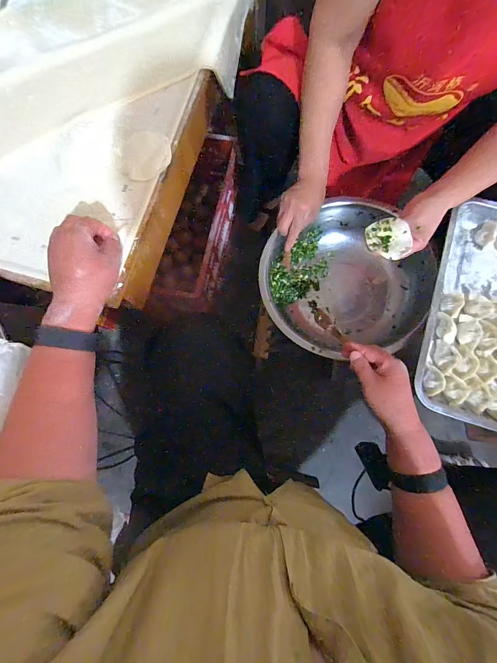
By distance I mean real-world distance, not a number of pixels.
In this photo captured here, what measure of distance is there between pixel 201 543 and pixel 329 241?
0.627 meters

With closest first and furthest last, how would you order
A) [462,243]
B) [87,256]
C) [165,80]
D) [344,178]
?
[87,256] < [165,80] < [462,243] < [344,178]

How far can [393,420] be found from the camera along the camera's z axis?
40.5cm

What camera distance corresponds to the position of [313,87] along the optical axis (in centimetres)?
51.2

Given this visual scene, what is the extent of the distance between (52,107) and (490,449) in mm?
1237

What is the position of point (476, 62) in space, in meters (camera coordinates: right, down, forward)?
(0.353, -0.416, 0.457)

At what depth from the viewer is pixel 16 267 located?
442 mm

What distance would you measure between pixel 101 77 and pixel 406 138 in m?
0.596

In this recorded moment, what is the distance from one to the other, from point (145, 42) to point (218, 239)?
0.413 m

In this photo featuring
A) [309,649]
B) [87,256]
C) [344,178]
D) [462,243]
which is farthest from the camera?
[344,178]

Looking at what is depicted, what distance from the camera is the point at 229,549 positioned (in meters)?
0.265

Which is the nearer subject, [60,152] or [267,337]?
[60,152]

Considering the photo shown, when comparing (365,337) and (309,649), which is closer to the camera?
(309,649)

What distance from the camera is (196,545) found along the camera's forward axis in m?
0.274

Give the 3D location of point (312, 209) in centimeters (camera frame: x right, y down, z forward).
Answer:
(12.5, -23.8, 57.5)

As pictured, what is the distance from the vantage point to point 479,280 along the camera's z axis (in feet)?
1.799

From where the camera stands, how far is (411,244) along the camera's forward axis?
499 mm

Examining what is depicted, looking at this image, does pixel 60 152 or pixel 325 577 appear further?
pixel 60 152

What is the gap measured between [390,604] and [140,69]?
789 millimetres

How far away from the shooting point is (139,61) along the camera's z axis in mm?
512

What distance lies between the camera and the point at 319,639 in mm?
208

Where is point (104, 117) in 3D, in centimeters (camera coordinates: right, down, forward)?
(-23.9, -35.4, 48.9)

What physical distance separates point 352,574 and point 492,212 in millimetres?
619
